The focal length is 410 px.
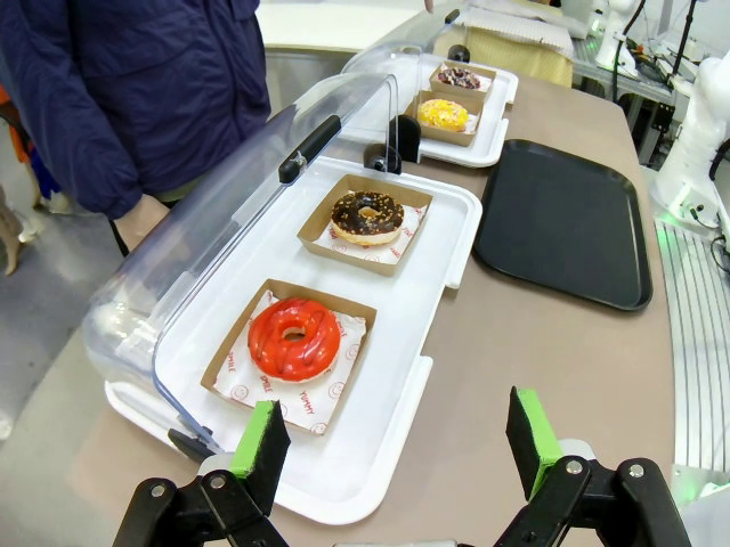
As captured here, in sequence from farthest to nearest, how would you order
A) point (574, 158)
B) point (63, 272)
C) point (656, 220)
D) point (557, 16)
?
point (63, 272) > point (557, 16) > point (656, 220) > point (574, 158)

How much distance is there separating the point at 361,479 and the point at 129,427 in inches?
9.72

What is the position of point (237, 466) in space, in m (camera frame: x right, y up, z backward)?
(-0.038, -0.056, -0.111)

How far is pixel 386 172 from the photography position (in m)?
0.59

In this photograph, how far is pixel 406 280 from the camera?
484 mm

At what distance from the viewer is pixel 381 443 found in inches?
13.34

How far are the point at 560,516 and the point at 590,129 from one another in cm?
91.0

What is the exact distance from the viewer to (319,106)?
0.39 m

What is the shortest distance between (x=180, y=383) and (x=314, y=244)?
0.727 ft

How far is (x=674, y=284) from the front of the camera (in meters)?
0.67

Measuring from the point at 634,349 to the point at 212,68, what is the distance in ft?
2.34

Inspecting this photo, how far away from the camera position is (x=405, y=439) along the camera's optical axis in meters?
0.34

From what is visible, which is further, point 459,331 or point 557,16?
point 557,16

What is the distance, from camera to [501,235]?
0.54 meters

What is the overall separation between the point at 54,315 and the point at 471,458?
6.745 ft

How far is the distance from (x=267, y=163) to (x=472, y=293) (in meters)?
0.28

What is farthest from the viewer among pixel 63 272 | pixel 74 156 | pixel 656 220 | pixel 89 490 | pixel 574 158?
pixel 63 272

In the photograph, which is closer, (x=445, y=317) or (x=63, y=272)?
(x=445, y=317)

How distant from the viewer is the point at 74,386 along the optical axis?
1.41 m

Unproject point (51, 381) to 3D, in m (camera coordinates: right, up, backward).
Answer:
(-1.373, -0.446, -1.408)

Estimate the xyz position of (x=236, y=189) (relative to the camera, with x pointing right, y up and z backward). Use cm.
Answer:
(-9.9, 6.9, -30.3)

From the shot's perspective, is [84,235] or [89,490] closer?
[89,490]

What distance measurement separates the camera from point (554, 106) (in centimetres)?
83.2
